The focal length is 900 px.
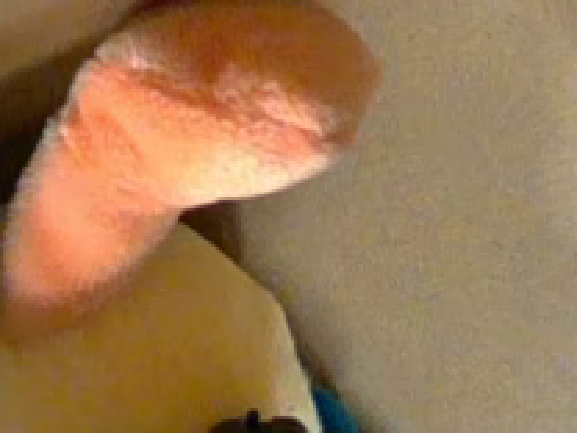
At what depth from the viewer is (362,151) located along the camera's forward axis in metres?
0.134

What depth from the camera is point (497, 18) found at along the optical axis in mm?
122

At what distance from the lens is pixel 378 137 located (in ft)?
0.434

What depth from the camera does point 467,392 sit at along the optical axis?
139 millimetres

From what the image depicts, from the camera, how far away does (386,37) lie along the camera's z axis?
12.8 cm

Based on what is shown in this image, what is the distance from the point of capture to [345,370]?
0.144 m

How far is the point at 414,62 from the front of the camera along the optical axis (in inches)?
5.02

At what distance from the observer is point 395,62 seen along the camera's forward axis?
0.421ft

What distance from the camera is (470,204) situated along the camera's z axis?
13.1cm
